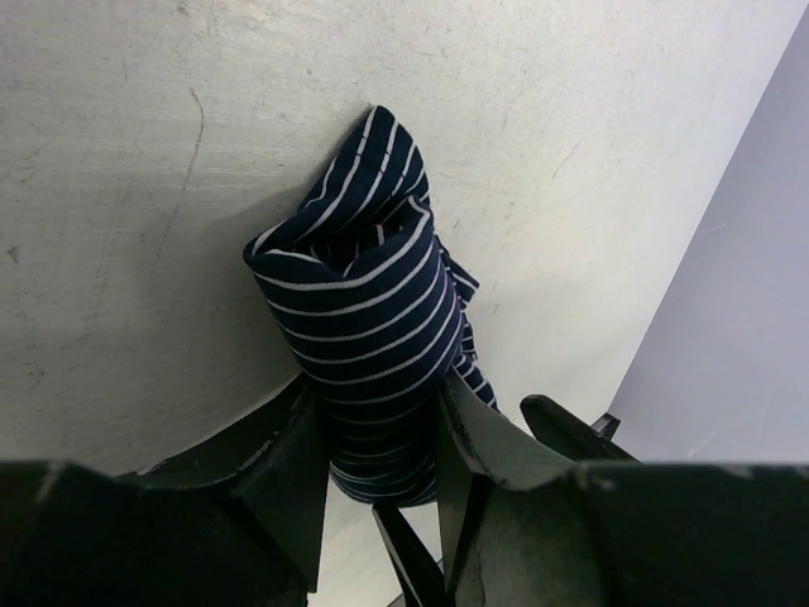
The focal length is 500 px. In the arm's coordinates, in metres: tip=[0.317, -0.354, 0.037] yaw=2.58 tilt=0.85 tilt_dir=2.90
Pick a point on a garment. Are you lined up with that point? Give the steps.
Garment: pixel (367, 294)
Where the gripper would land if lowered straight down: (336, 333)
Gap right in the image: about -0.020 m (measured parallel to the ground, though from here the point appears right of the landing spot)
Gap up in the image: about 0.044 m
Image right, in the arm's axes = (cos(yaw), sin(yaw)) = (cos(2.58), sin(2.58)) = (-0.846, 0.533)
Image up, in the arm's axes = (-sin(yaw), cos(yaw)) = (-0.533, -0.846)
Move = gap right * image right + gap up * image up = -0.020 * (-0.846, 0.533) + 0.044 * (-0.533, -0.846) = (-0.007, -0.048) m
Target = tip + move = (0.317, -0.354) + (-0.007, -0.048) = (0.310, -0.402) m
Distance to move = sqrt((-0.007)^2 + (-0.048)^2) = 0.049 m
Lined up (within 0.02 m)? 0.049 >= 0.02, so no
